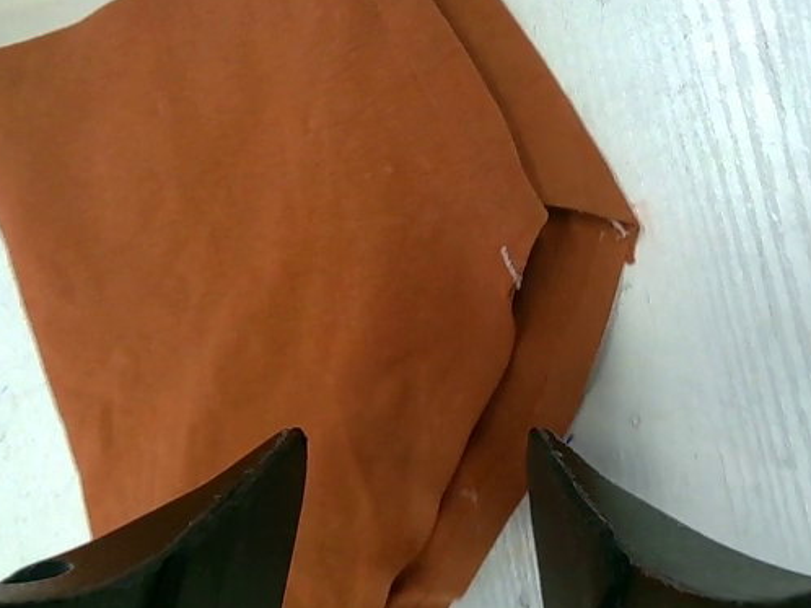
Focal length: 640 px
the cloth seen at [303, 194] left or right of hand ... Left.
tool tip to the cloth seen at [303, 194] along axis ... 5.9 cm.
